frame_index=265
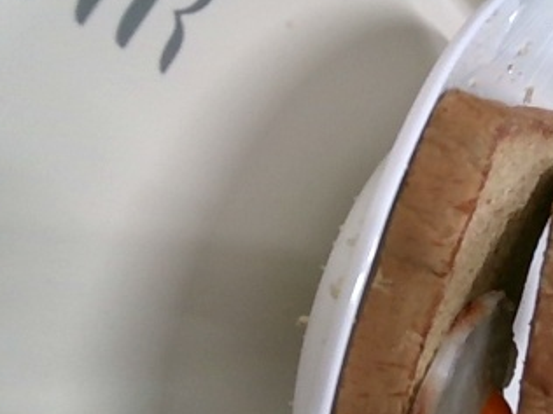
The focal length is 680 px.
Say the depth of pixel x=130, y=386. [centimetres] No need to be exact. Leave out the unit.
15
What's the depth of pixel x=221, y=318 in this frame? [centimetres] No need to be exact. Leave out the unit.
17
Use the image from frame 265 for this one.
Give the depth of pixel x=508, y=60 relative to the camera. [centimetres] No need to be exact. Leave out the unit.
20
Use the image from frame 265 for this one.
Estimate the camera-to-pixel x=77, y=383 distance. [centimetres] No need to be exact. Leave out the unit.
14
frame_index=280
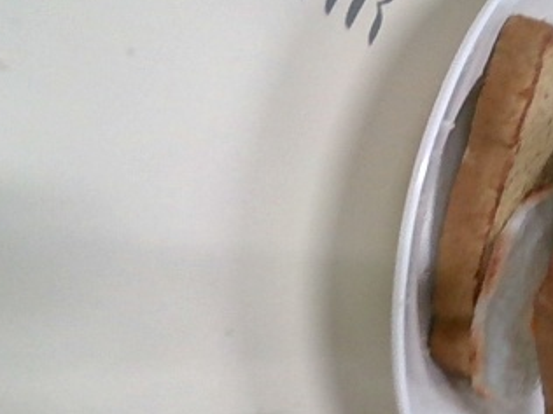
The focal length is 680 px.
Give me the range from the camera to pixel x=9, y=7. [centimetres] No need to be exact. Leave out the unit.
14
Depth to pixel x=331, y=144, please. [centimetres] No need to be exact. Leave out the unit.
21
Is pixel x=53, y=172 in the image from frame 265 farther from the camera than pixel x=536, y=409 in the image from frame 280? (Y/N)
N
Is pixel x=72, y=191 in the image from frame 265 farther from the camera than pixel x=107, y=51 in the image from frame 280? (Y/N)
N
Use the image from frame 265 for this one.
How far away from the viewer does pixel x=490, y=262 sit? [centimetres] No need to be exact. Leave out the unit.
18
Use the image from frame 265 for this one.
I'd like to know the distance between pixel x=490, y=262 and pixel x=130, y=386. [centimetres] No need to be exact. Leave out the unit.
10
